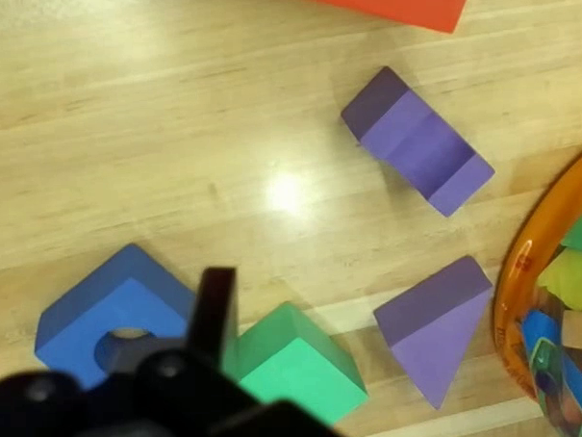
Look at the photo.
What is the distance between the camera and the blue block @ (x=100, y=301)? (in millimeters)
=> Maybe 382 mm.
Could you work out the distance between the purple arched block @ (x=418, y=143) and the purple triangular block @ (x=434, y=325)? (in millimeters)
=> About 120 mm, straight-line.
Compare the depth of the spot at (x=199, y=361) and the purple arched block @ (x=418, y=143). Which is farther?
=> The purple arched block @ (x=418, y=143), it's more distant.
